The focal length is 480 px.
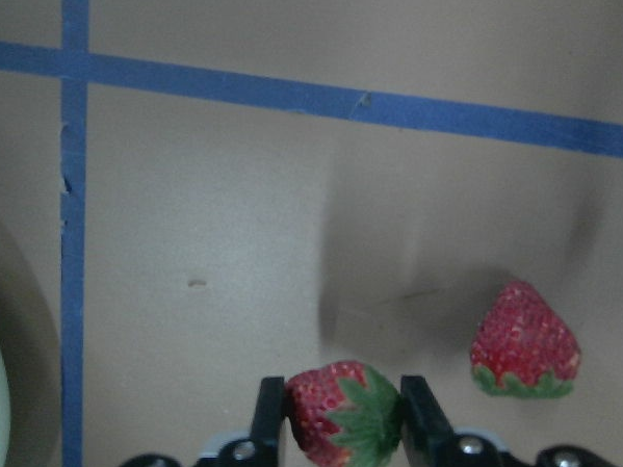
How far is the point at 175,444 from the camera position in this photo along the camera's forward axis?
199 millimetres

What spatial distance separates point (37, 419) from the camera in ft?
0.670

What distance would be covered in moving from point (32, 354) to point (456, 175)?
0.179m

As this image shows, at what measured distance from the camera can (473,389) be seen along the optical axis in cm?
17.5

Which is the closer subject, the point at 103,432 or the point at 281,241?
the point at 281,241

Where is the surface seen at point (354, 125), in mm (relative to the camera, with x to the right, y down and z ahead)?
(14, -35, 156)

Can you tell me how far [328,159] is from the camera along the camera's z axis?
16.0 centimetres

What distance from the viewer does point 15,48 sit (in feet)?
0.537

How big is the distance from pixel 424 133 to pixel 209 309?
9.9 centimetres

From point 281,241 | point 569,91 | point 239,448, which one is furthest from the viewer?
point 281,241

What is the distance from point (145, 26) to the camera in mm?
156

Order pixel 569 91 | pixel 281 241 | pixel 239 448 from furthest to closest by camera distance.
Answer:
pixel 281 241, pixel 569 91, pixel 239 448

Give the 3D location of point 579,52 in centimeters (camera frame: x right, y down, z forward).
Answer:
(7.9, -5.3, 14.2)

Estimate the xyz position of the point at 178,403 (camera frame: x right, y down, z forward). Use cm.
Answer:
(-5.3, 6.8, 19.3)

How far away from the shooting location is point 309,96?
15.5 cm

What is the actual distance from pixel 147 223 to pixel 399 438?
0.112m

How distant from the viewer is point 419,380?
14.5 cm

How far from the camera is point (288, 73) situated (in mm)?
154

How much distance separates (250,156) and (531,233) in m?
0.096

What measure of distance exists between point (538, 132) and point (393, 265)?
6.2 centimetres

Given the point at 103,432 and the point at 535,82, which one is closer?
the point at 535,82

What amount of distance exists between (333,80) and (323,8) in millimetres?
21
